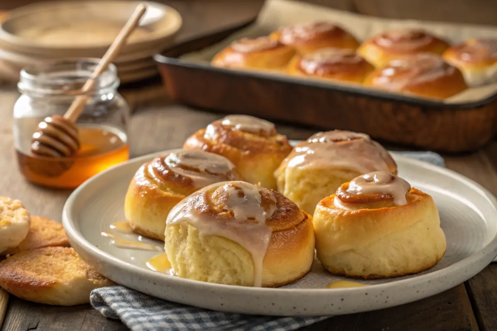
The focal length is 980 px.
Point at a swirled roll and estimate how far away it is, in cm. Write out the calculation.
Location: (239, 236)
Edges: (166, 230), (314, 243)
Size in pixels = √((314 - 166)² + (243 - 230)²) = 149 px
True size ≈ 8.4 cm
Distance = focal length · true size / size in pixels = 980 · 8.4 / 149 = 55.2 cm
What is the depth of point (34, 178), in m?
0.76
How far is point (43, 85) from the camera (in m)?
0.77
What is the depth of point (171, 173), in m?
0.63
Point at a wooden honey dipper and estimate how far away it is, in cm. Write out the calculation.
Location: (65, 126)
Edges: (42, 156), (144, 5)
Size in pixels = √((144 - 42)² + (156 - 5)²) = 182 px
True size ≈ 13.6 cm
Distance = focal length · true size / size in pixels = 980 · 13.6 / 182 = 73.2 cm
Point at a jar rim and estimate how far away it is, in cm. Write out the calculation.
Location: (61, 84)
Edges: (19, 79), (117, 74)
Size in pixels = √((117 - 19)² + (79 - 74)²) = 98 px
True size ≈ 7.8 cm
Distance = focal length · true size / size in pixels = 980 · 7.8 / 98 = 78.0 cm
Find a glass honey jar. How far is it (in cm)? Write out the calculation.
Location: (90, 124)
Edges: (65, 60), (76, 186)
Size in pixels = √((76 - 65)² + (186 - 60)²) = 126 px
True size ≈ 9.9 cm
Distance = focal length · true size / size in pixels = 980 · 9.9 / 126 = 77.0 cm
